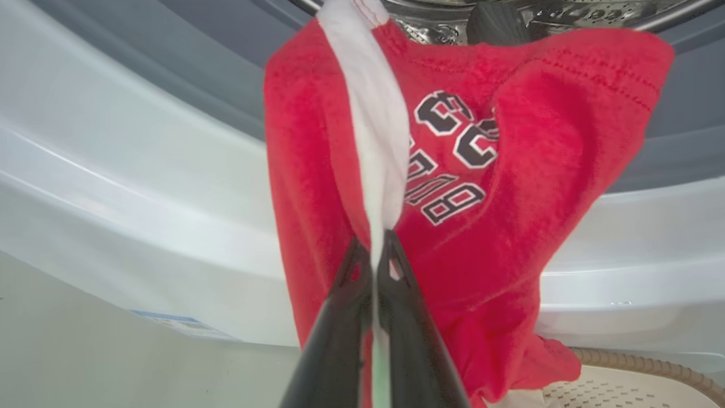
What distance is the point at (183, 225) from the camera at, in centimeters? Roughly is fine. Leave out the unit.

16

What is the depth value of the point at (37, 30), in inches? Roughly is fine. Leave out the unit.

4

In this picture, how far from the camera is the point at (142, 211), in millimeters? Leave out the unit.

151

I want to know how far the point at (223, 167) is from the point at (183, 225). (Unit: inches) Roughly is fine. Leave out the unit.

2

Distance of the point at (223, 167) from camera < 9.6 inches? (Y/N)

Y

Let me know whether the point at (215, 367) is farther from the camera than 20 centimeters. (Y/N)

Y

